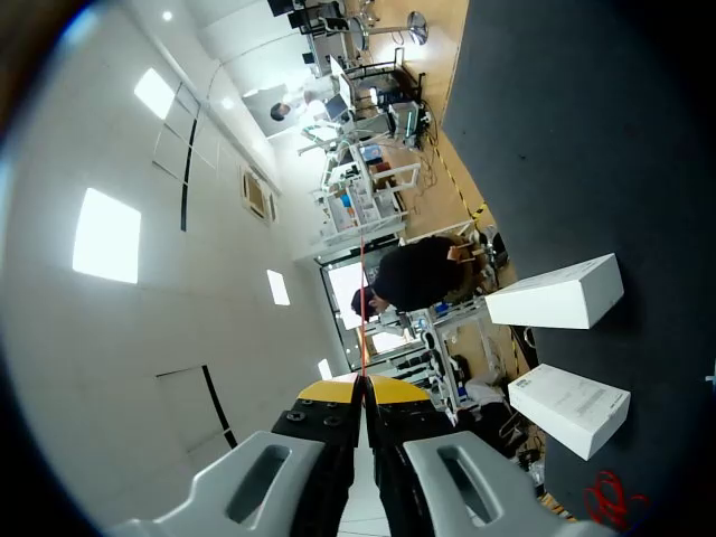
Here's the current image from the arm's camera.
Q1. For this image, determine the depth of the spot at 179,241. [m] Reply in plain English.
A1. Seen from the camera, the spot at 179,241 lies at a depth of 1.67 meters.

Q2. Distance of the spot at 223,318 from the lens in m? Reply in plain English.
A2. From the viewpoint of this photo, the spot at 223,318 is 2.07 meters away.

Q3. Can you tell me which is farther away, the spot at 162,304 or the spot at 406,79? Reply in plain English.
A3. Comparing the spot at 162,304 with the spot at 406,79, the object at greater depth is the spot at 406,79.

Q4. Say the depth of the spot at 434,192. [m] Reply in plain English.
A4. The spot at 434,192 has a depth from the camera of 2.75 meters.

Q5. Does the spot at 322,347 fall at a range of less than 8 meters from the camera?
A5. Yes.

